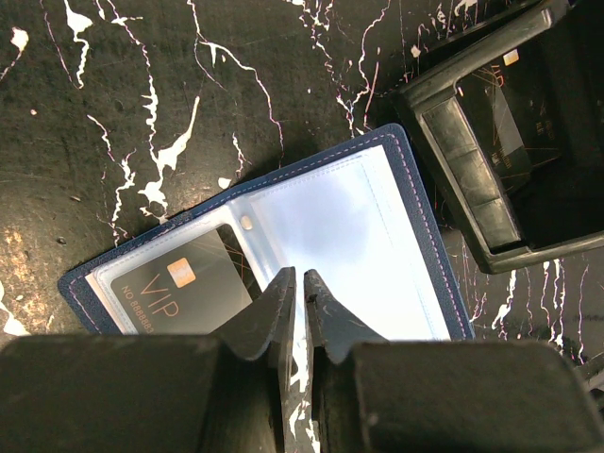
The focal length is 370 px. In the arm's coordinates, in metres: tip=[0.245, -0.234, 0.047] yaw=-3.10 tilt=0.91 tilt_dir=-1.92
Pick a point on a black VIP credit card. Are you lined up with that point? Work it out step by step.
Black VIP credit card: at (187, 292)
Where the gripper would land if it went straight down: (298, 277)
Offset right in the image ≈ -0.038 m
Offset up in the image ≈ -0.008 m
Image right, in the arm's axes = (cos(yaw), sin(yaw)) = (cos(-3.10), sin(-3.10)) = (-0.999, -0.042)
Image up, in the arm's axes = (-sin(yaw), cos(yaw)) = (0.042, -0.999)
Move = offset right × image right + offset up × image up = -0.038 × (-0.999, -0.042) + (-0.008) × (0.042, -0.999) = (0.038, 0.010) m
Goal = tip + move = (0.245, -0.234) + (0.038, 0.010) = (0.283, -0.224) m
Distance to move = √(0.038² + 0.010²) = 0.039 m
Lined up (within 0.02 m)? 0.039 ≥ 0.02, so no
